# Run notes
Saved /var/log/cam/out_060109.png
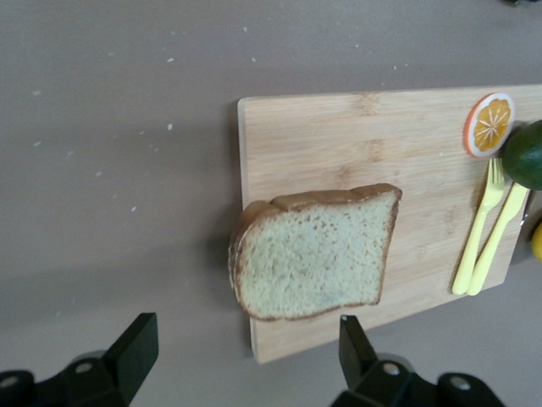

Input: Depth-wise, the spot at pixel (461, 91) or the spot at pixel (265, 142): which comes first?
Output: the spot at pixel (265, 142)
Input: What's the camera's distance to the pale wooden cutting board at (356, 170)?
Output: 0.269 meters
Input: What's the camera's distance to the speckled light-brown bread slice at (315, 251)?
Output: 0.261 meters
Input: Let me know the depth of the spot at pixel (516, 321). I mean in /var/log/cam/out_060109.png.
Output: 0.483 meters
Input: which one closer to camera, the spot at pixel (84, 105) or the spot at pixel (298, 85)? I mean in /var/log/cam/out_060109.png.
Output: the spot at pixel (84, 105)
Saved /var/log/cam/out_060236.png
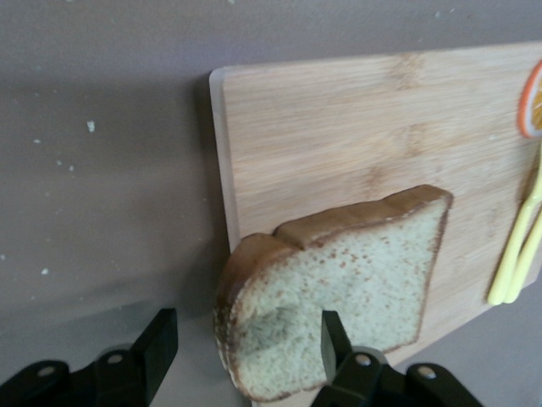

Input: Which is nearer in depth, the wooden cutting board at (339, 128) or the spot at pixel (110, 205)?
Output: the spot at pixel (110, 205)
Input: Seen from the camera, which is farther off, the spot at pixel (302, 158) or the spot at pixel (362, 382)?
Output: the spot at pixel (302, 158)
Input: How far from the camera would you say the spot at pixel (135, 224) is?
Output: 0.143 meters
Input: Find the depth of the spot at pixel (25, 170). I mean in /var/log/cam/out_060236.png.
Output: 0.118 meters
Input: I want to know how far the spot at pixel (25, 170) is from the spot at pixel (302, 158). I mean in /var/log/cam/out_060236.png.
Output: 0.110 meters
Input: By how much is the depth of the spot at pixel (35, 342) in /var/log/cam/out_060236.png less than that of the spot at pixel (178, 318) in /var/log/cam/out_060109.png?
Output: 0.133 meters
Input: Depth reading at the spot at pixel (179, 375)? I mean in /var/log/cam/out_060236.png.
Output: 0.187 meters
